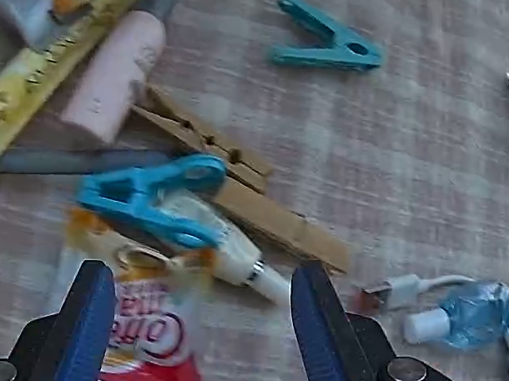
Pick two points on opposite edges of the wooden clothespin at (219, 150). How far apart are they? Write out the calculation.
Real span ≈ 5.6 cm
Endpoints: (141, 98), (265, 181)
Span in the image = √((265 − 141)² + (181 − 98)²) = 149 px
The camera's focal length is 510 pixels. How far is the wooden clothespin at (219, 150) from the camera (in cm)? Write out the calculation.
Depth = focal length × real span / span in the image = 510 × 5.6 / 149 = 19.2 cm
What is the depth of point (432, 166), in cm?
22.7
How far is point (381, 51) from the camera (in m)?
0.238
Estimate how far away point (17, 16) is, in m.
0.176
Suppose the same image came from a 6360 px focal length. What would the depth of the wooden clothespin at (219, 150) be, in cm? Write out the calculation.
Depth = focal length × real span / span in the image = 6360 × 5.6 / 149 = 239.0 cm
